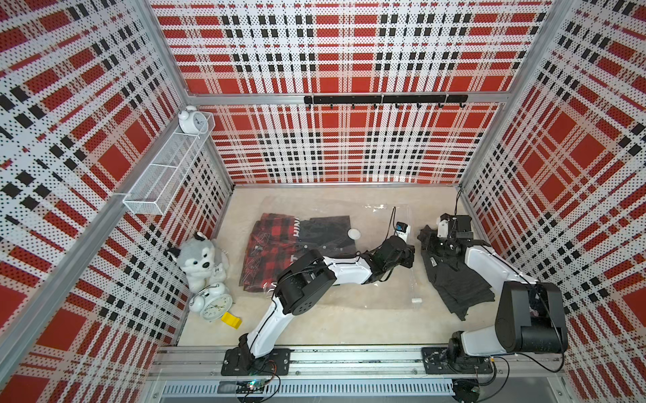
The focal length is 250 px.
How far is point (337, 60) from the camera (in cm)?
83.5
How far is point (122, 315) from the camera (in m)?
0.647
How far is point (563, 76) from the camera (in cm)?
72.7
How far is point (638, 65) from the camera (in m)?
0.549
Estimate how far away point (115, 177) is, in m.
0.638
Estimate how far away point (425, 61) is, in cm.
83.8
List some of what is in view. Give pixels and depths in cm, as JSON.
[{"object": "grey white husky plush", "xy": [203, 263], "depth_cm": 78.4}, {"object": "aluminium base rail", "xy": [315, 373], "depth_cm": 74.5}, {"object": "white wire mesh shelf", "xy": [152, 193], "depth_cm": 69.3}, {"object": "yellow small block", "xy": [235, 322], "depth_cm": 80.8}, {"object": "white alarm clock on shelf", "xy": [191, 120], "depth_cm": 81.0}, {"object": "green circuit board", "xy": [255, 386], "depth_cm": 70.8}]
